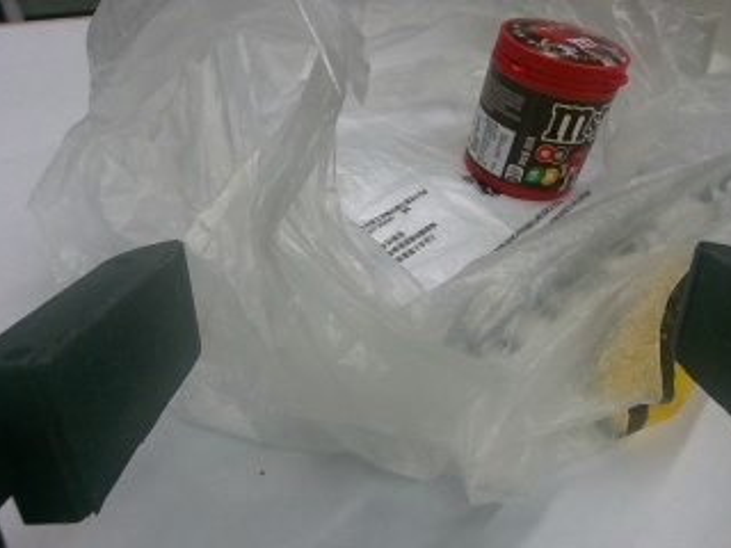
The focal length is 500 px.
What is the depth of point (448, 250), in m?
0.23
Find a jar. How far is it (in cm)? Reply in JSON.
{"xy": [544, 108], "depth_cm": 23.2}
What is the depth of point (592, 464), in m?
0.16
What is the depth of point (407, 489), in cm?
14.6
